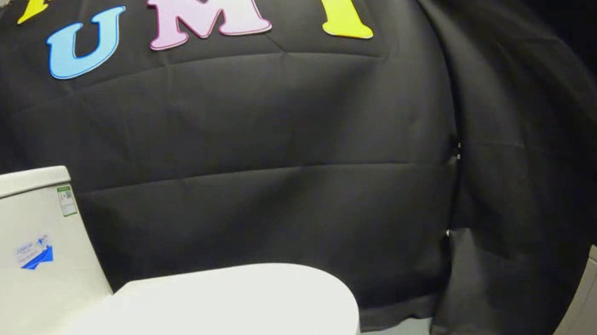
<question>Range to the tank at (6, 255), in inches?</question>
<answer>8.8 in.</answer>
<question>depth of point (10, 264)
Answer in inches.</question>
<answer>8.9 in.</answer>
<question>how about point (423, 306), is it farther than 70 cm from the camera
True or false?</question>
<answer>True.</answer>
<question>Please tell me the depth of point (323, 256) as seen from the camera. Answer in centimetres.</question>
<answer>82.0 cm.</answer>
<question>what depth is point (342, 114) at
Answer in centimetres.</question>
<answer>82.1 cm.</answer>
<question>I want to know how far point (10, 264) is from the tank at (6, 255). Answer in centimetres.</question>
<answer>1.8 cm.</answer>
